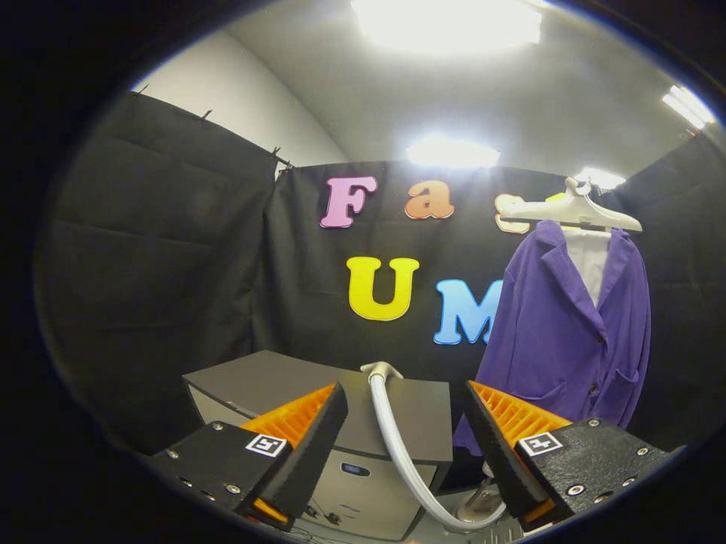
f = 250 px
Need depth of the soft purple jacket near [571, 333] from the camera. 13.1 inches
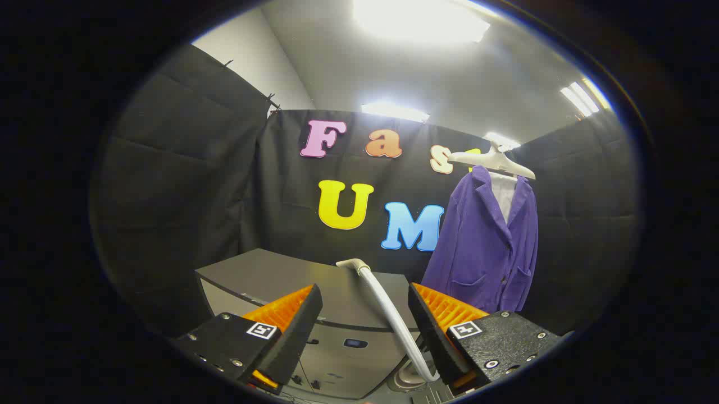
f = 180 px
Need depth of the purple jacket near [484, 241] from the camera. 17.9 inches
